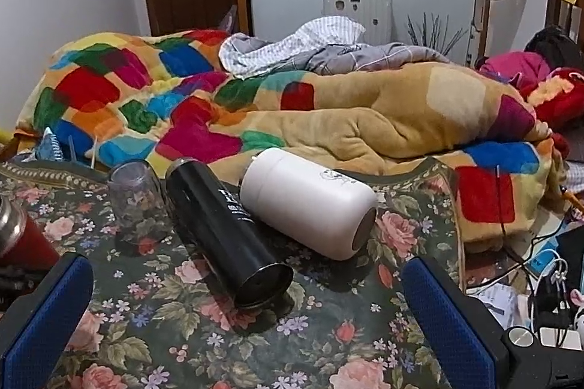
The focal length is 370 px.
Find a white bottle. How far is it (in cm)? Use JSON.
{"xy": [327, 211], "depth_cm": 34.1}
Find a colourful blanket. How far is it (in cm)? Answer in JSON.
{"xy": [124, 97], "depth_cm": 92.2}
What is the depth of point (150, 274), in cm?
38.6
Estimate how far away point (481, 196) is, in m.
0.53
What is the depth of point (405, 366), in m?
0.27
